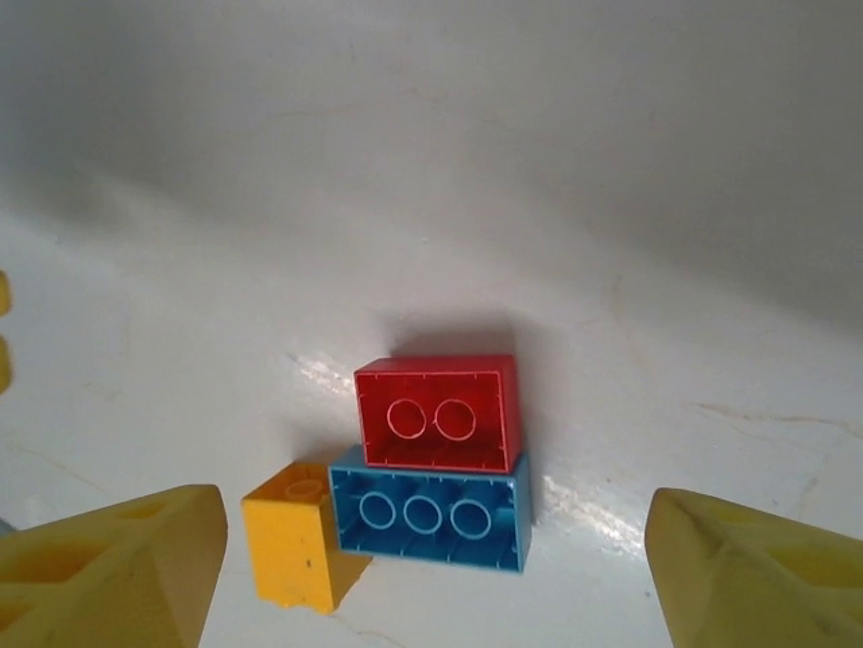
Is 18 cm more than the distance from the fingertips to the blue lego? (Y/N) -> Y
